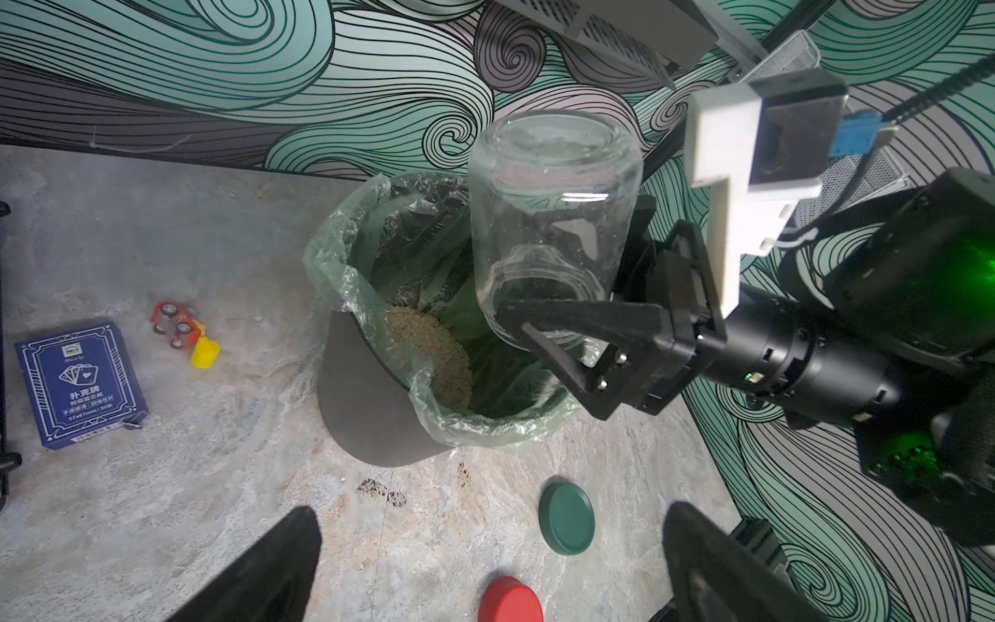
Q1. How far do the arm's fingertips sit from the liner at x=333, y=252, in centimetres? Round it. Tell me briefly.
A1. Looks like 16 centimetres.

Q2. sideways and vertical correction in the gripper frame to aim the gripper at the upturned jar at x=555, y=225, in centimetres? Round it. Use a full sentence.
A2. The gripper should go 3 centimetres to the right and 5 centimetres up.

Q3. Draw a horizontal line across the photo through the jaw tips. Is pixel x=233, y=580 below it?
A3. Yes.

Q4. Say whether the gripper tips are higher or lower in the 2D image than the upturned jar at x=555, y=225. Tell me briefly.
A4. In the 2D image, the gripper tips appear lower than the upturned jar at x=555, y=225.

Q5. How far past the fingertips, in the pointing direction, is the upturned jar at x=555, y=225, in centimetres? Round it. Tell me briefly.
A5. About 10 centimetres, forward only.

